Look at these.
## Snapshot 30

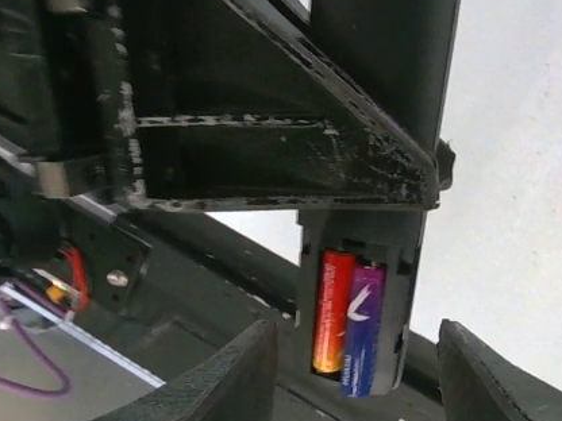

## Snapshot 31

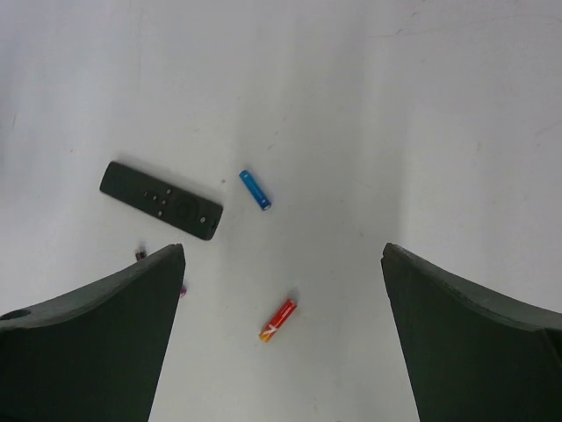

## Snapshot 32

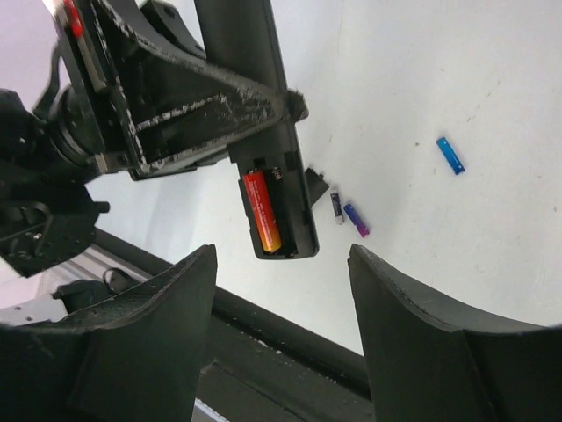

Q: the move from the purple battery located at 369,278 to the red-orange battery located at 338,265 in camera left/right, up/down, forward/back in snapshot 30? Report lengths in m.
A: left 0.009 meters, then up 0.004 meters, then forward 0.001 meters
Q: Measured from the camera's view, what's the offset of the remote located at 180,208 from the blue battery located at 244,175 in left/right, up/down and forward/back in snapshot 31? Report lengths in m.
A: left 0.065 meters, then down 0.031 meters, then forward 0.013 meters
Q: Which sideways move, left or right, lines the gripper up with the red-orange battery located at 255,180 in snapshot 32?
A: left
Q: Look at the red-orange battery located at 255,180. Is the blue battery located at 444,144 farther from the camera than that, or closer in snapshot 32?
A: farther
